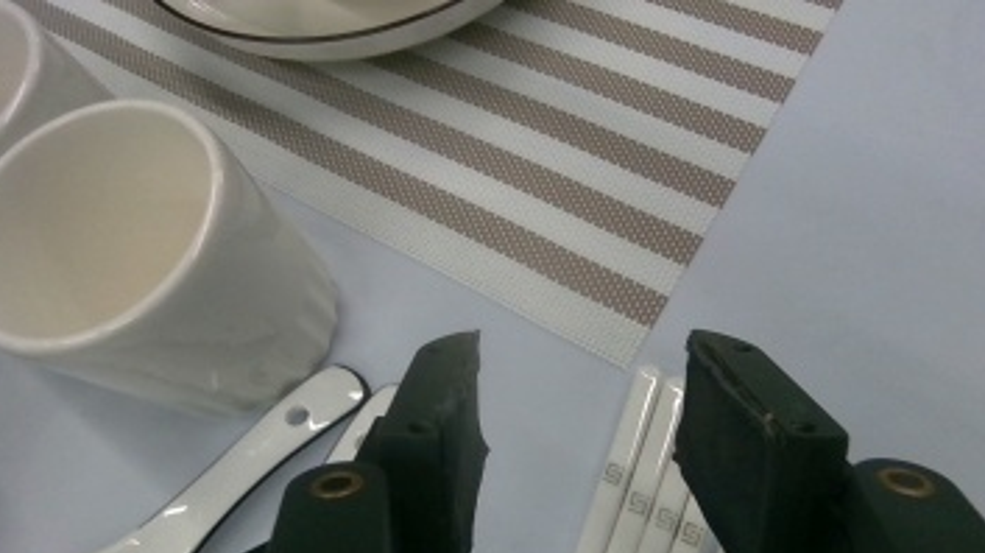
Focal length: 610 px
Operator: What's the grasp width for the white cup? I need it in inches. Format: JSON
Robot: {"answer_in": 2.2}
